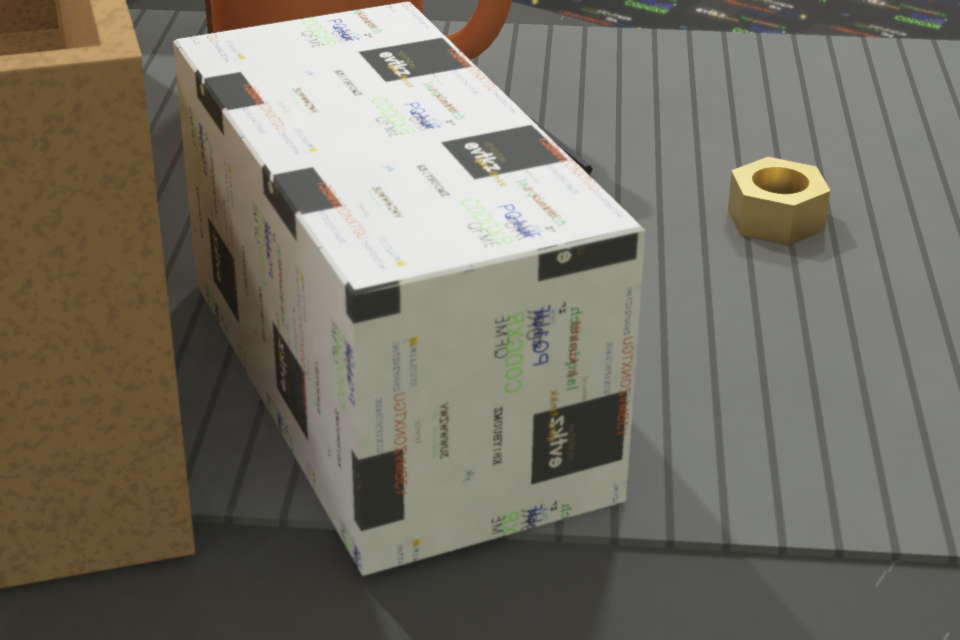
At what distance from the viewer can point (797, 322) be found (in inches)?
18.10

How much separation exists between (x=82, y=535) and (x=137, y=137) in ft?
0.313

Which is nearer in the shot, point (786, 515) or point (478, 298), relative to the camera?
point (478, 298)

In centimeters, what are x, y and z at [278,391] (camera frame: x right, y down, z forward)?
(-4.8, 1.7, 40.8)

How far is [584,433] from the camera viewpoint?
1.239ft

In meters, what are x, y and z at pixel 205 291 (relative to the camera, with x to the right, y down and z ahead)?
(-0.074, -0.008, 0.462)

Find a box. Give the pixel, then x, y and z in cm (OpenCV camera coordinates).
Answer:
[410, 280], at (-1.4, -0.8, 33.7)

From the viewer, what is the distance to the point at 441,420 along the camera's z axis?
0.358 metres

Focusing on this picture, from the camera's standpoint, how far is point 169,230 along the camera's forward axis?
1.632 feet

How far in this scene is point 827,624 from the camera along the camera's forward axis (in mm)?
365

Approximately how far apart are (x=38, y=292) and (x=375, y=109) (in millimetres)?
100

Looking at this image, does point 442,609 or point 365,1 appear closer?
point 442,609

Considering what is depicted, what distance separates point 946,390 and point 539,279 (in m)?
0.138

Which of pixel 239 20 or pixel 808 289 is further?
pixel 239 20

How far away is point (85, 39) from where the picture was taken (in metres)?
0.387

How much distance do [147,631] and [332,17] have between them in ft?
0.556

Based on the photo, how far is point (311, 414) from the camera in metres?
0.383

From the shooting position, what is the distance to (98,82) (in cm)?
31.3
